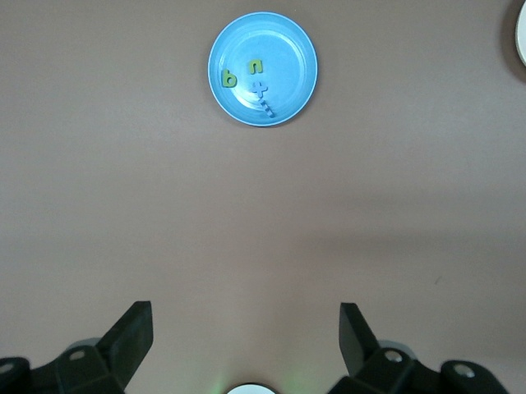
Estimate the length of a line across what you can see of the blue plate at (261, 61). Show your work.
True span ≈ 19.9 cm
Edge pixels: (208, 68), (316, 68)
Apparent span = 316 − 208 = 108 px
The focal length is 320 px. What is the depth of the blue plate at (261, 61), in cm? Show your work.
Depth = focal length × true span ÷ apparent span = 320 × 19.9 ÷ 108 = 59.0 cm
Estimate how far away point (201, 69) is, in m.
0.60
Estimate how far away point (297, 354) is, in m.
0.69
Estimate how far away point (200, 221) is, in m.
0.65
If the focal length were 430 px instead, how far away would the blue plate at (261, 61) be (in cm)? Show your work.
Depth = focal length × true span ÷ apparent span = 430 × 19.9 ÷ 108 = 79.2 cm
